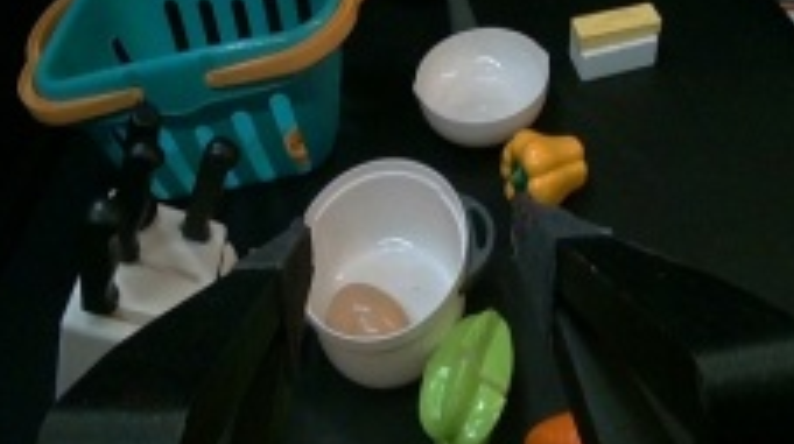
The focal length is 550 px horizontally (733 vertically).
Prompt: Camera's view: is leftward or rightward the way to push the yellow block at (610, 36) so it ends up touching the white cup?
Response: leftward

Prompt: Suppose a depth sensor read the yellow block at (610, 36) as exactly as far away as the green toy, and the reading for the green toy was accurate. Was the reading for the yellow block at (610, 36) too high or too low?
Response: too low

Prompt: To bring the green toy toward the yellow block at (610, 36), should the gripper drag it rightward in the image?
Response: yes

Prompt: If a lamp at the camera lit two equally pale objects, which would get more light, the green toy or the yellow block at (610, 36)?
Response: the green toy

